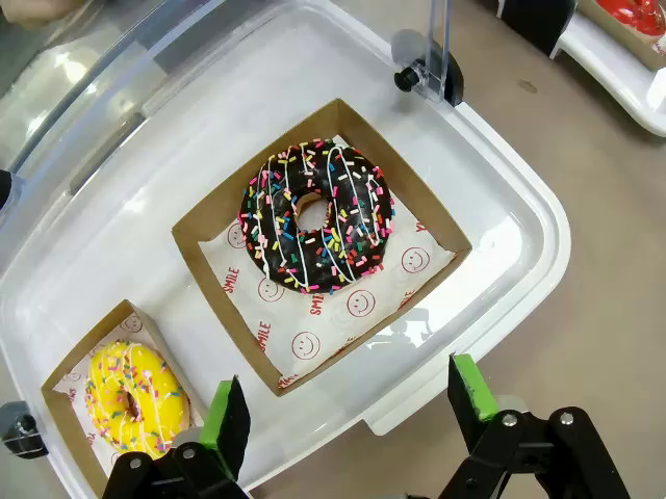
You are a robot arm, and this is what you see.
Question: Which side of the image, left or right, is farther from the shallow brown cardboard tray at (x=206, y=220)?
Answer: right

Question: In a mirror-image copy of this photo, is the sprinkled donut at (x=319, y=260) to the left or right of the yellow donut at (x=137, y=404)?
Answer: left

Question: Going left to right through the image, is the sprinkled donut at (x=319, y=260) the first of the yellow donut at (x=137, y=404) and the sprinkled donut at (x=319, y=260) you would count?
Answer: no

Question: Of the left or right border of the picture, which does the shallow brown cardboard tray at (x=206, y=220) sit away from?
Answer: right

